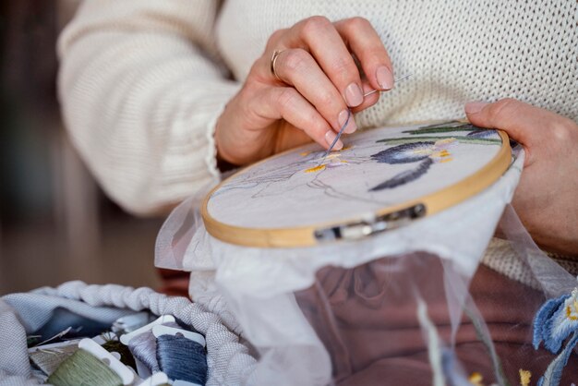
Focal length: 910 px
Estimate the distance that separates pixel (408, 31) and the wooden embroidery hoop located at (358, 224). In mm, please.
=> 279 mm
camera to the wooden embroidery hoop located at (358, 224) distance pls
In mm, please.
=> 526 mm
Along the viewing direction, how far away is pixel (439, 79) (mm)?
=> 743 mm
